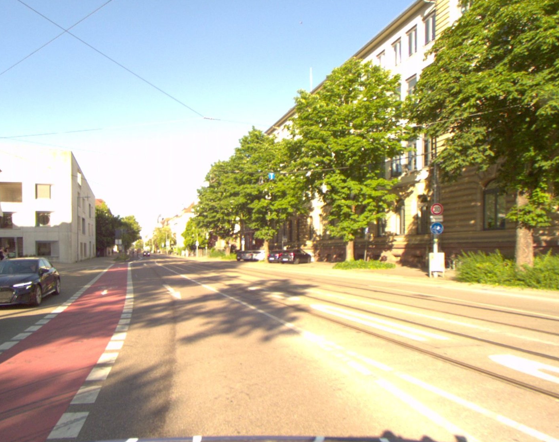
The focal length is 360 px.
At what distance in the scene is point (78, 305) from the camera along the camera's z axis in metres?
10.1

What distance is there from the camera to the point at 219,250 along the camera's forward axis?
221 ft

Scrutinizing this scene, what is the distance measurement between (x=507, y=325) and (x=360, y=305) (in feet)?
10.7

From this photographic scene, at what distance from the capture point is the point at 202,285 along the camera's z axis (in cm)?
1588

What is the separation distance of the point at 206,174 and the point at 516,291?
45.2 meters

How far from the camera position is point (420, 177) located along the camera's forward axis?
30.3 metres

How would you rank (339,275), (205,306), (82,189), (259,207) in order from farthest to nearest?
(82,189) > (259,207) > (339,275) > (205,306)

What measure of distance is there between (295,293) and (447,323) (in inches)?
222

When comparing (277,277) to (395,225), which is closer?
(277,277)

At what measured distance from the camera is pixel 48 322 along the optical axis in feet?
24.6

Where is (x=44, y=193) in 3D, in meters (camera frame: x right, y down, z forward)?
(-28.23, -3.53, 38.85)

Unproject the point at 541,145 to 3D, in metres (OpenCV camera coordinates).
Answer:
(10.07, -2.87, 17.80)

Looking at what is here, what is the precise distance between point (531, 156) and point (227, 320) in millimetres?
13917

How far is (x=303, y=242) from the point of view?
46.6m

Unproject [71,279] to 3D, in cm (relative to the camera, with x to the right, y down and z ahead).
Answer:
(-1188, 328, 1849)

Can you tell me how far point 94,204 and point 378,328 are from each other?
67.7 meters

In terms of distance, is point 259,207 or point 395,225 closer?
point 395,225

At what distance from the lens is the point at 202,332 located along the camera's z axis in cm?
712

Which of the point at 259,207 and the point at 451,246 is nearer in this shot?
the point at 451,246

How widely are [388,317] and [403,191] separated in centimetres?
2400

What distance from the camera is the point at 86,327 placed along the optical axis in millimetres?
7231

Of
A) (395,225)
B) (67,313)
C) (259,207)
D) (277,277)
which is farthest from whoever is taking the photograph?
(259,207)

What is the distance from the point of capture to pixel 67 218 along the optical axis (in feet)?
130
